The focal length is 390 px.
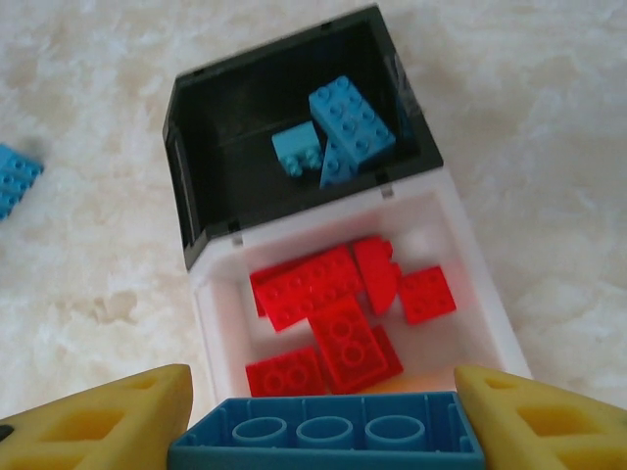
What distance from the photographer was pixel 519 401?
0.07 metres

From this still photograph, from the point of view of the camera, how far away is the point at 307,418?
0.10 meters

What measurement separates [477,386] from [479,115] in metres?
0.27

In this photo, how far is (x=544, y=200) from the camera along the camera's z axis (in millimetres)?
274

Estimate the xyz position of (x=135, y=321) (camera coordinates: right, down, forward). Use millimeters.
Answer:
(-142, 66, 305)

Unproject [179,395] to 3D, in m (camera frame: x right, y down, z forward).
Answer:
(-0.031, 0.037, 0.090)

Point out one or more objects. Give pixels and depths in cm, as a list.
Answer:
- black bin [195, 147]: 31.2 cm
- blue brick [324, 444]: 7.6 cm

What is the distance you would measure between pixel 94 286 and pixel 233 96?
0.19 meters

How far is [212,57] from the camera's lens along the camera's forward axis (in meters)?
0.35

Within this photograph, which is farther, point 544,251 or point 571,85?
point 571,85

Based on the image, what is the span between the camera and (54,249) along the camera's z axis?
0.34m

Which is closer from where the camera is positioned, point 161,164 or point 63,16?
point 161,164

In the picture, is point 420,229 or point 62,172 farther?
point 62,172

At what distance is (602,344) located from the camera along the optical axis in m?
0.25

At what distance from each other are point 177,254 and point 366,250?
15.8 centimetres

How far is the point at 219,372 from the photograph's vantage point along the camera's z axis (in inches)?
9.63

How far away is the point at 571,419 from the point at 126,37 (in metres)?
0.45

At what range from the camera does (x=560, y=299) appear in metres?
0.26
